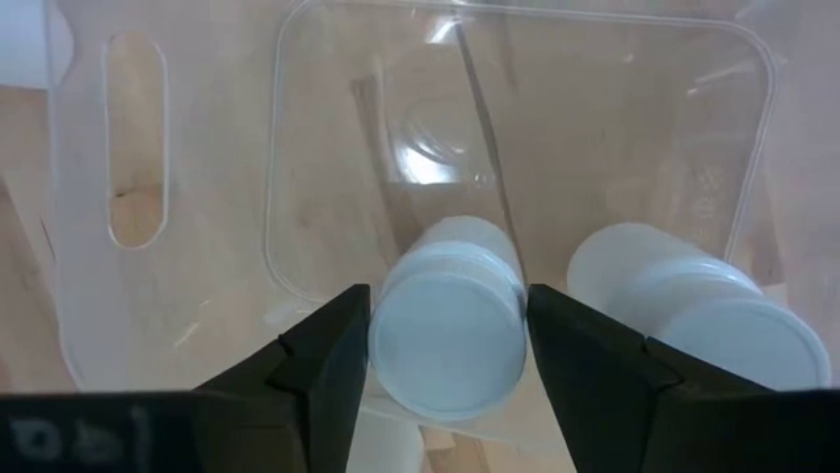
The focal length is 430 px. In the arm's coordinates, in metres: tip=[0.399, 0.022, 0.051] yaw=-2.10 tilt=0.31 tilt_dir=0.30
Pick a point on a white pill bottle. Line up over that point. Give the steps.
White pill bottle: at (446, 327)
Where the gripper would land: (458, 307)
Error right in the picture ≈ 0.000 m
Error up in the picture ≈ 0.000 m
Picture right, in the arm's axes = (cos(yaw), sin(yaw)) = (cos(-2.10), sin(-2.10)) = (-0.505, -0.863)
Picture up, in the arm's axes = (-sin(yaw), cos(yaw)) = (0.863, -0.505)
Move = error right * picture right + error up * picture up = 0.000 * (-0.505, -0.863) + 0.000 * (0.863, -0.505) = (0.000, 0.000) m
Goal = tip + move = (0.399, 0.022) + (0.000, 0.000) = (0.399, 0.022) m
Length of the move = sqrt(0.000^2 + 0.000^2) = 0.000 m
Lined up already (within 0.02 m)? 0.000 < 0.02, so yes
